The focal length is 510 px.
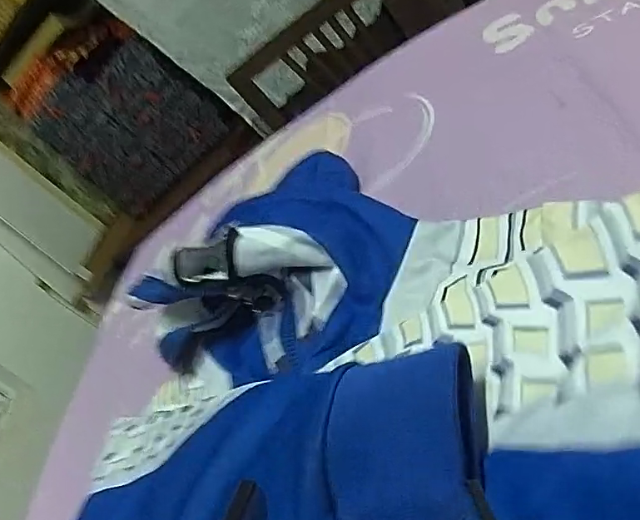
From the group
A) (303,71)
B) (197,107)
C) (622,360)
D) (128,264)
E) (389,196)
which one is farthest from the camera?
(128,264)

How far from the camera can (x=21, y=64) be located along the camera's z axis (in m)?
1.333

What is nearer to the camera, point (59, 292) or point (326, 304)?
point (326, 304)

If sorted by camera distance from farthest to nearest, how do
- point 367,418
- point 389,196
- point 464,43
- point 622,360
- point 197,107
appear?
point 197,107
point 464,43
point 389,196
point 367,418
point 622,360

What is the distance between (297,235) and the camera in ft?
0.953

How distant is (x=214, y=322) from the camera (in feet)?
1.128

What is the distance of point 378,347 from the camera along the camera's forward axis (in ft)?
0.774

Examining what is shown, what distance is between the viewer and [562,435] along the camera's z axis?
139 mm

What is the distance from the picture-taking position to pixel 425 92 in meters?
0.436

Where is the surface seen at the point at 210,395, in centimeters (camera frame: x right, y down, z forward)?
(-7.2, 8.5, 31.8)

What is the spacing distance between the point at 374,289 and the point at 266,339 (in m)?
0.083

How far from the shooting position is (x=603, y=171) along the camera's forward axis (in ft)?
0.742

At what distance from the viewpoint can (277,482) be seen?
19.1 centimetres

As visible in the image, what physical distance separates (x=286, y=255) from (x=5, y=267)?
1.343m

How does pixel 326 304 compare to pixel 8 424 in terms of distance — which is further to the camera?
pixel 8 424

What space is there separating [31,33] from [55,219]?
0.628 metres

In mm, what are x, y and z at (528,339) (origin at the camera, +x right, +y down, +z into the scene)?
(78, 28, 180)

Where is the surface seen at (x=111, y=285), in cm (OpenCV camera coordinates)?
(-66.1, 5.9, 154.4)

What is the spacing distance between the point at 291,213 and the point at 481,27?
11.85 inches

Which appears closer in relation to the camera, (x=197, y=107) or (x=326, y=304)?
(x=326, y=304)

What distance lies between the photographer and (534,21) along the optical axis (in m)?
0.396

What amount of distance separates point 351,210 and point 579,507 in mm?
209

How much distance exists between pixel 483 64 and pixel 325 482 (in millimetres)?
368
